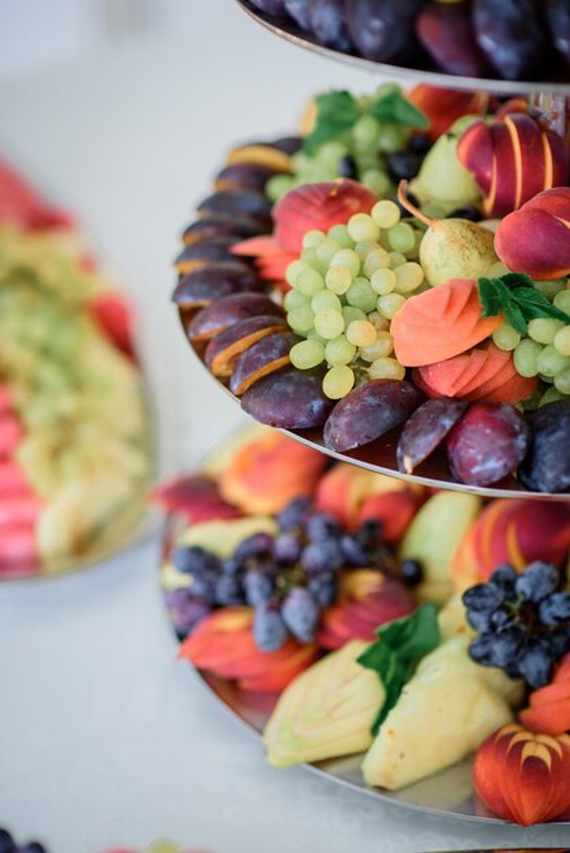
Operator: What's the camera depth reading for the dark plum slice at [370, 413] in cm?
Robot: 71.9 centimeters
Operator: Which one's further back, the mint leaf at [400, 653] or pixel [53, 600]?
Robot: pixel [53, 600]
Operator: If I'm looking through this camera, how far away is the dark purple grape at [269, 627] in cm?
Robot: 85.3 centimeters
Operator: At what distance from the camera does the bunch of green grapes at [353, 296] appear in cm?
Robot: 75.9 centimeters
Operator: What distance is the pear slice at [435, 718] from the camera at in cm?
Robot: 79.9 centimeters
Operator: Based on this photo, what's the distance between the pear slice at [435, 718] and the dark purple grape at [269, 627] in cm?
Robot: 10.7 centimeters
